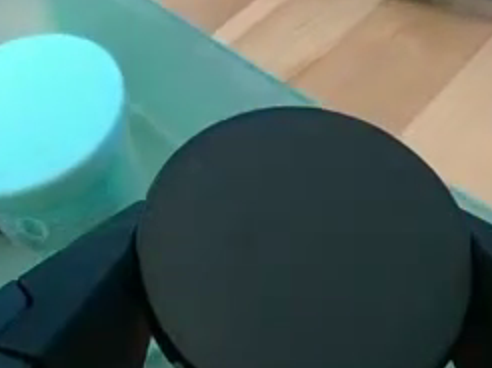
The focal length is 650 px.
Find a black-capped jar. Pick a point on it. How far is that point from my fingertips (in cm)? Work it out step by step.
Where the fingertips would meet: pixel (291, 231), depth ~ 11.0 cm
Black-capped jar: pixel (301, 261), depth ~ 8.7 cm
Forward = object depth - fingertip depth = 8.7 - 11.0 = -2.3 cm
Right of the fingertips ~ -0.1 cm
Down from the fingertips ~ 0.0 cm
Straight-line distance = sqrt(forward**2 + right**2 + down**2) = sqrt((-2.3)**2 + (-0.1)**2 + 0.0**2) = 2.3 cm
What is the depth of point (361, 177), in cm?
9.4
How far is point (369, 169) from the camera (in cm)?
9.5
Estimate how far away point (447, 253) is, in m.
0.088
